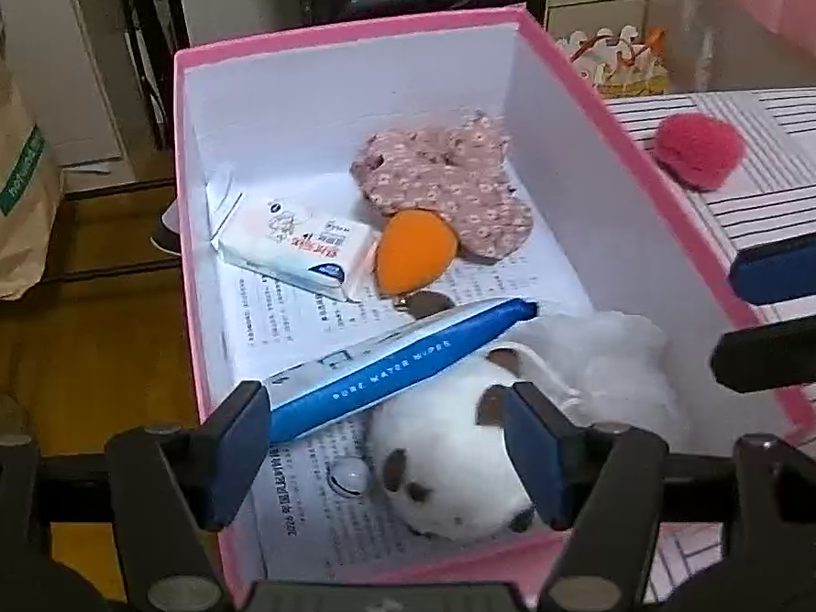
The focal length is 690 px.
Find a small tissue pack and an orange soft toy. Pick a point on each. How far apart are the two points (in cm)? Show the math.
Small tissue pack: at (295, 245), depth ≈ 37.1 cm
Orange soft toy: at (414, 254), depth ≈ 36.0 cm
Offset in the image plane ≈ 6.4 cm
Depth offset = 37.1 − 36.0 = 1.1 cm
Total distance = √(offset in the image plane² + depth offset²) = √(6.4² + 1.1²) = 6.5 cm
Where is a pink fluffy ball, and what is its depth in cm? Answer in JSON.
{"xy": [699, 148], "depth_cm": 41.9}
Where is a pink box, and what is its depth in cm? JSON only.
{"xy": [593, 130], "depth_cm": 33.1}
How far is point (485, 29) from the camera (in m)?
0.39
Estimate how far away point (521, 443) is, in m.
0.13
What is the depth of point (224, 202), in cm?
41.7
